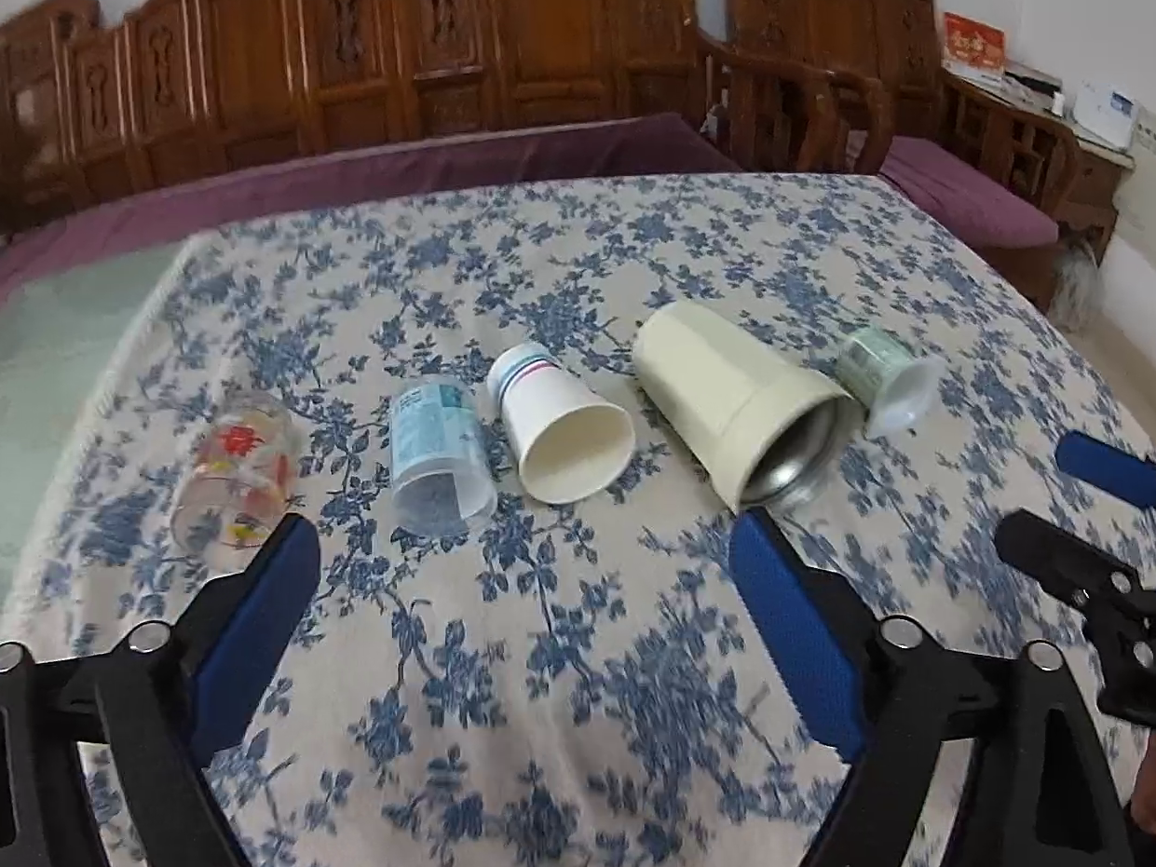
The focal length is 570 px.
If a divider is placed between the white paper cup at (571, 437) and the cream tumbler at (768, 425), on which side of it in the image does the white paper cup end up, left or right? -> left
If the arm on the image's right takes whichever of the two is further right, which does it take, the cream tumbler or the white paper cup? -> the cream tumbler
